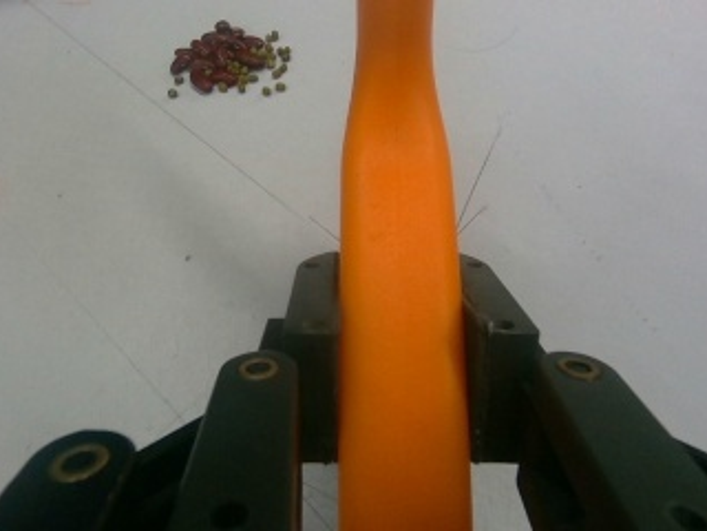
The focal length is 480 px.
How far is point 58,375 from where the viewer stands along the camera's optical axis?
0.185 metres

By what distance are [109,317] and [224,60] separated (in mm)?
150

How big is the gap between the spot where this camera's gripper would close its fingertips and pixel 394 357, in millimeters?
34

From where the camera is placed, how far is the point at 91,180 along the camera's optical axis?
0.229 metres

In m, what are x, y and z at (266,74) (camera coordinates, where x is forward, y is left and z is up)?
(0.260, 0.048, 0.104)

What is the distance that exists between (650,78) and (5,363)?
33.4 centimetres

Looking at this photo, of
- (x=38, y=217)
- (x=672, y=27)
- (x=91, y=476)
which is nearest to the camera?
(x=91, y=476)

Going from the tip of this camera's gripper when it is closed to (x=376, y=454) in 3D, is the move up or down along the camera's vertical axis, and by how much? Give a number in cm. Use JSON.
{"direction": "down", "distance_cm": 2.3}

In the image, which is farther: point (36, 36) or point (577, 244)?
point (36, 36)

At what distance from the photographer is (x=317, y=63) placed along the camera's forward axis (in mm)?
264

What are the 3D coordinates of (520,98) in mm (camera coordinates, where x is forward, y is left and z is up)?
(251, -87, 87)

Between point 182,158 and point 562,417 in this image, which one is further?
point 182,158

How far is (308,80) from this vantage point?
0.258 meters

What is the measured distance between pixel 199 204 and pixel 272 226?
3.7 centimetres

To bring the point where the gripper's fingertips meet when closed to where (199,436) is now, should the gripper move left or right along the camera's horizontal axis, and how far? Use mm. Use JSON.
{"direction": "left", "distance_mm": 25}

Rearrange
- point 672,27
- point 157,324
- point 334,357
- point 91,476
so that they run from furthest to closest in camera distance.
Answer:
point 672,27, point 157,324, point 334,357, point 91,476

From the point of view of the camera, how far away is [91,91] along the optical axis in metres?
0.256

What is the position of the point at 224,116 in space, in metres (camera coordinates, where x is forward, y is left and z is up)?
(0.247, 0.067, 0.077)

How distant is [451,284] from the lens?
8.5cm

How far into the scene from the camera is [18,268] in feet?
0.678

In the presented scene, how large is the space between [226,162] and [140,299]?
0.077m

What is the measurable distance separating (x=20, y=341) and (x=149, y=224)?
0.070 m

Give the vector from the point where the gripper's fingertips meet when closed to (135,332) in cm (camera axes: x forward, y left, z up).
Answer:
(8.0, 9.5, -2.1)

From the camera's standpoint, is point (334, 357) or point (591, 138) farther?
point (591, 138)

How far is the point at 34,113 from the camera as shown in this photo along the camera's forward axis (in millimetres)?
249

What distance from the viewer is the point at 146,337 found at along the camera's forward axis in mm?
192

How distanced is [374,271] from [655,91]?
0.800ft
